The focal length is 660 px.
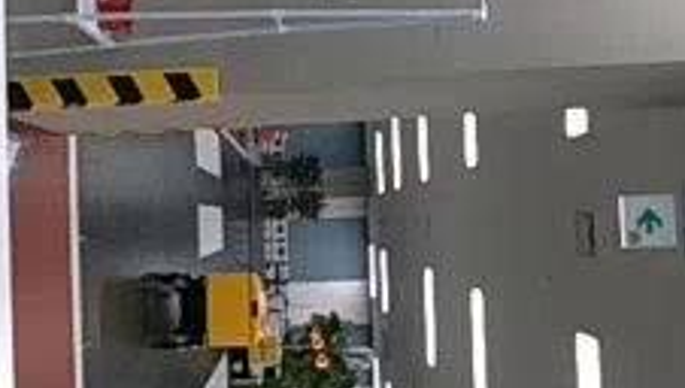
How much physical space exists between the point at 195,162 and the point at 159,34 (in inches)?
183.47

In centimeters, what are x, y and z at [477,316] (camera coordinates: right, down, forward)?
(120.9, 113.8, 636.0)

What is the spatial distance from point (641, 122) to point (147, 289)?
3019mm

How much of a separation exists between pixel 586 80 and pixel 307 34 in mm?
922

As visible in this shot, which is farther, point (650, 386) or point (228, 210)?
point (228, 210)

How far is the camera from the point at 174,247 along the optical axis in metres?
5.313

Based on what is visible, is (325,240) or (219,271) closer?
(219,271)

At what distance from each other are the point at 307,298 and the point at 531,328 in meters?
7.006

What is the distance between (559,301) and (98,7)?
3.632m

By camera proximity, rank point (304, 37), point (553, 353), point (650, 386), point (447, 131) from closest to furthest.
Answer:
1. point (304, 37)
2. point (650, 386)
3. point (553, 353)
4. point (447, 131)

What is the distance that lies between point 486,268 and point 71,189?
4.232 m

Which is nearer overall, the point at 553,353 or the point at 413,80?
the point at 413,80

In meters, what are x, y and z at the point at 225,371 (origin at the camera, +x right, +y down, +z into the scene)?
(-1.466, 2.225, 8.080)

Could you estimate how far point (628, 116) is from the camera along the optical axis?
355.5 cm

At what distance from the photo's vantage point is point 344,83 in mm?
2085

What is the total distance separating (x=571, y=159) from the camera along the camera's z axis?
14.066ft

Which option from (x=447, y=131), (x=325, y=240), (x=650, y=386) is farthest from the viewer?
(x=325, y=240)

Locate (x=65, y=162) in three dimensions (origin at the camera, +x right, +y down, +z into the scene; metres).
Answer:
(-1.248, -0.145, 2.804)

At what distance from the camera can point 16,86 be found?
2.005m

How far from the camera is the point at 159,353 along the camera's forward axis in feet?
14.963

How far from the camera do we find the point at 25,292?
90.56 inches

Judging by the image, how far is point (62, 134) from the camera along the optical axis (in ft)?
9.049

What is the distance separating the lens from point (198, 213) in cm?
659.3
